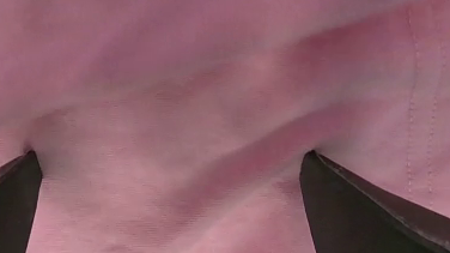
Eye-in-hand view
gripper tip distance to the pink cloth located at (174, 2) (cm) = 5.4
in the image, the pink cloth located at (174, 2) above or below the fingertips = above
